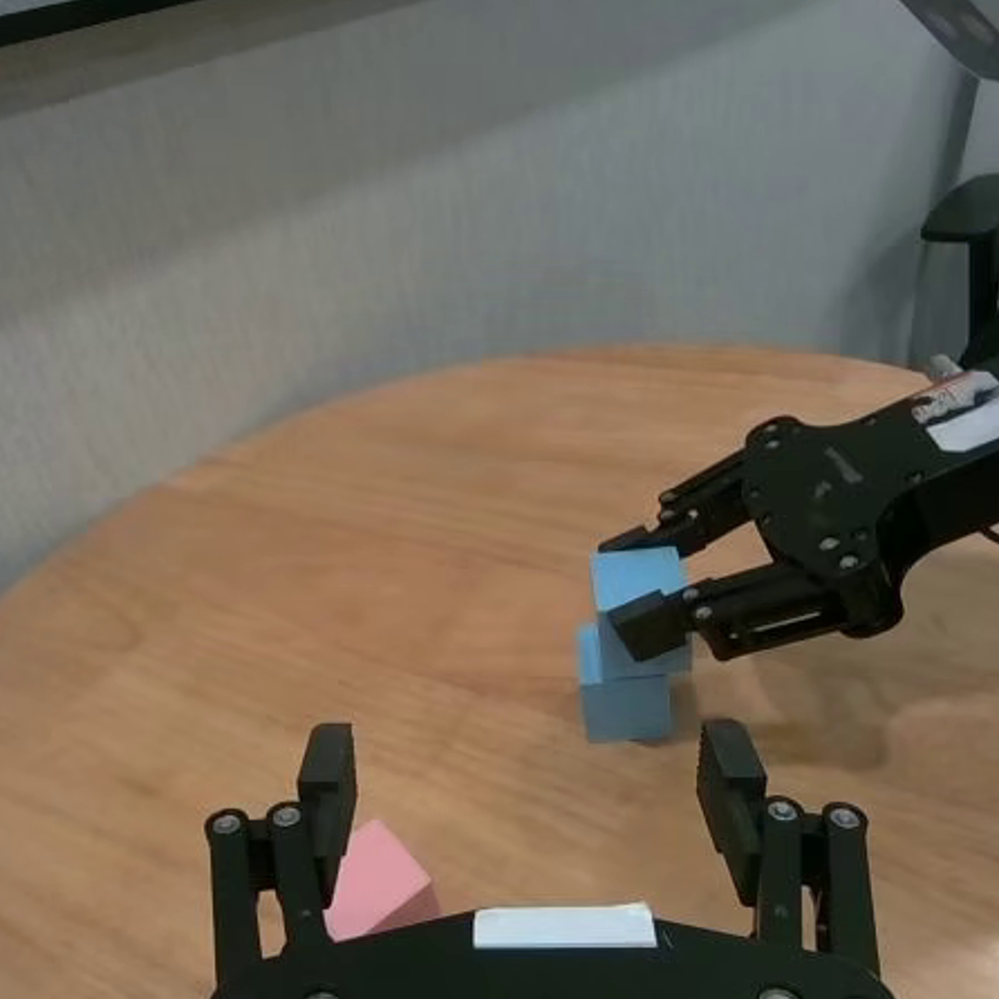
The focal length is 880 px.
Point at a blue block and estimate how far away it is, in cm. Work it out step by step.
Location: (619, 708)
Opposite edges: (580, 684), (665, 680)
Size in pixels = √((665 - 580)² + (684 - 680)²) = 85 px
Physical size ≈ 2.9 cm
Distance = focal length · physical size / size in pixels = 880 · 2.9 / 85 = 30.0 cm
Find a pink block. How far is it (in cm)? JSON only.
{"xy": [384, 888], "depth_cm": 24.8}
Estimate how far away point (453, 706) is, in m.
0.342
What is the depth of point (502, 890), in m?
0.275
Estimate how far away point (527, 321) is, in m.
0.727
